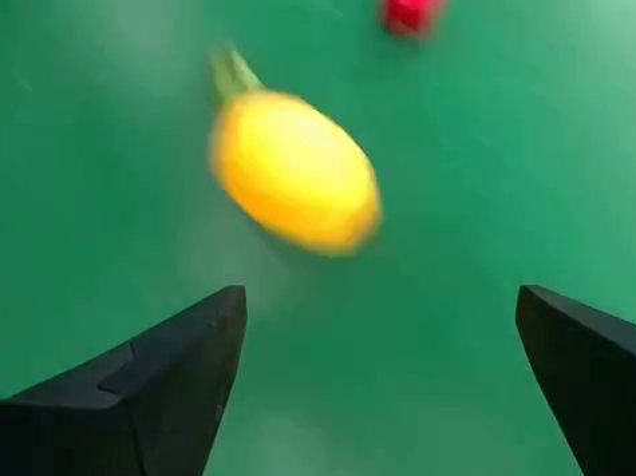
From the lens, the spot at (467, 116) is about 8.4 inches away.
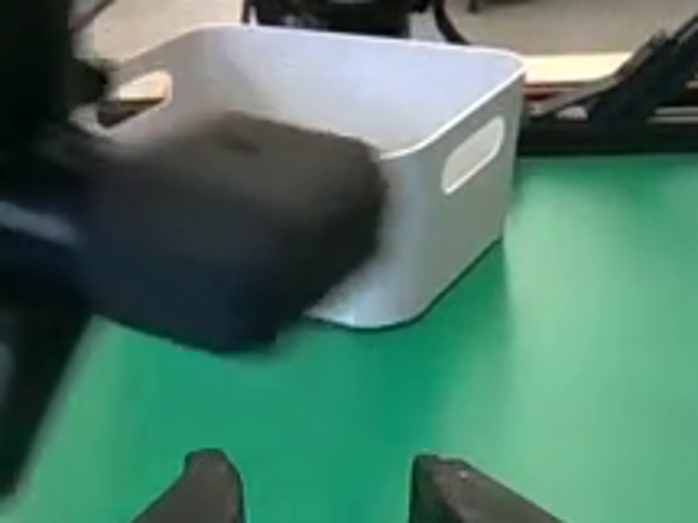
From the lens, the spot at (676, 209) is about 21.0 inches away.
